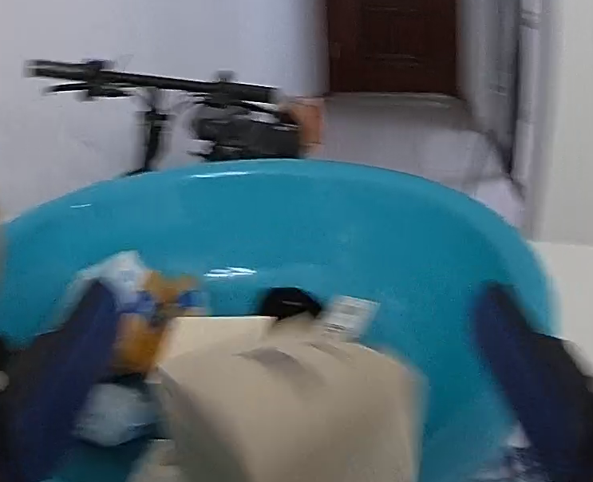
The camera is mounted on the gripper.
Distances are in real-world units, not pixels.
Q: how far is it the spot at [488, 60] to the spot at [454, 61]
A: around 0.84 meters
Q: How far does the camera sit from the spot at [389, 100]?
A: around 4.01 meters
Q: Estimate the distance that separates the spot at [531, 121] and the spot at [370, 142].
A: around 1.64 meters
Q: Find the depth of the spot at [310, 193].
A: around 0.39 meters
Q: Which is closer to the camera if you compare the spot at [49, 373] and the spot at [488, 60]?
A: the spot at [49, 373]
